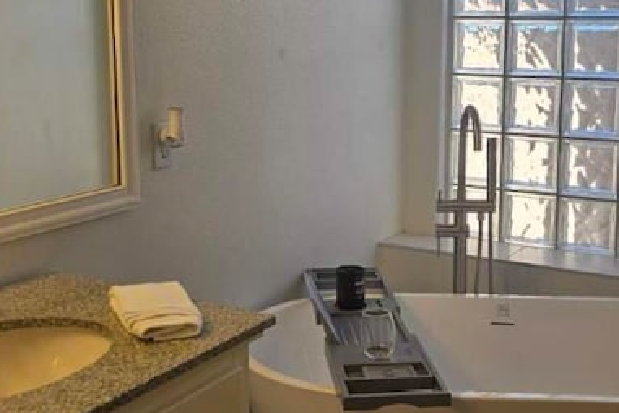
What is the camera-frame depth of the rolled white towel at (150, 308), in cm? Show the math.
Edges: (113, 315), (199, 309)
Actual span across the line of sight: about 15.3 cm
Span in pixels = sqrt((199 - 113)^2 + (315 - 309)^2) = 86 px
Focal length: about 860 px
Depth = focal length * actual span / span in pixels = 860 * 15.3 / 86 = 153.0 cm
